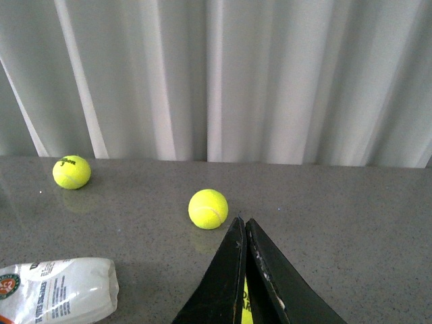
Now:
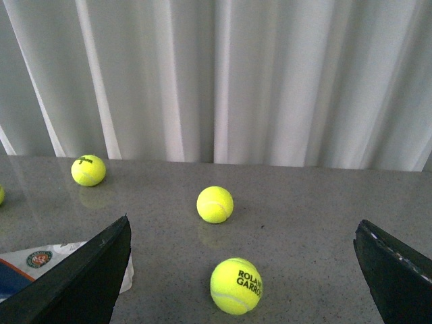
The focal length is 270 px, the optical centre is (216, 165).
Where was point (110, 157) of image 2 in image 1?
[97, 156]
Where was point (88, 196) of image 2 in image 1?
[71, 200]
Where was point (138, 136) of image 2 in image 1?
[126, 133]
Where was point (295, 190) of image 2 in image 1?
[293, 190]
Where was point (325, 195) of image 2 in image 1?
[325, 195]
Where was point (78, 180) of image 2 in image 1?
[60, 183]
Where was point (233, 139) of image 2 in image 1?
[227, 136]
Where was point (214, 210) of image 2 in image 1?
[207, 216]
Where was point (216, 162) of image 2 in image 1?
[210, 160]
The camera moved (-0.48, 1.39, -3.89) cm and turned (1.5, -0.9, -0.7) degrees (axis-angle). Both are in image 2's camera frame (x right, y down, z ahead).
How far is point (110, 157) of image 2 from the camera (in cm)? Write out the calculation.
Match in image 1: (97, 156)
Lens distortion: small
Corrected for the turn = (97, 156) rotated by (-1.5, 0.9, 0.7) degrees = (102, 162)
Parallax in x = 102 - 110 = -8 px, too small to triangulate
Depth by eye: about 71.4 cm
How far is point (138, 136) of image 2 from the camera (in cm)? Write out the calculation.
Match in image 1: (126, 133)
Lens distortion: small
Corrected for the turn = (126, 133) rotated by (-1.5, 0.9, 0.7) degrees = (131, 139)
Parallax in x = 131 - 138 = -7 px, too small to triangulate
Depth by eye: about 69.9 cm
